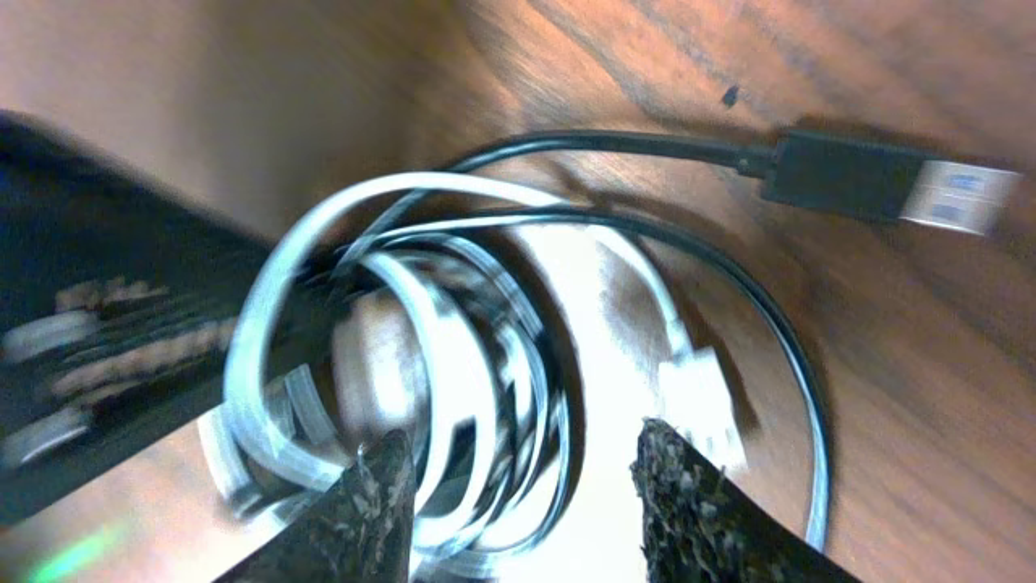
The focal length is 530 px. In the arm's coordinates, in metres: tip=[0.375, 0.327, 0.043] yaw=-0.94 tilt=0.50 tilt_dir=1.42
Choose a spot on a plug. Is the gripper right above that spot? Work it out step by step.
Plug: pixel (692, 382)
Spot straight below the gripper: (579, 407)
Error right in the image: about 0.028 m
Error up in the image: about 0.009 m
Image right, in the arm's axes = (cos(yaw), sin(yaw)) = (cos(-0.94), sin(-0.94)) = (0.590, -0.808)
Image up, in the arm's axes = (-sin(yaw), cos(yaw)) = (0.808, 0.590)
Move = error right * image right + error up * image up = 0.028 * (0.590, -0.808) + 0.009 * (0.808, 0.590) = (0.024, -0.017) m
Goal = tip + move = (0.375, 0.327) + (0.024, -0.017) = (0.399, 0.310) m
Length of the move = sqrt(0.024^2 + (-0.017)^2) = 0.029 m
Lined up (within 0.02 m)? 0.029 >= 0.02, so no
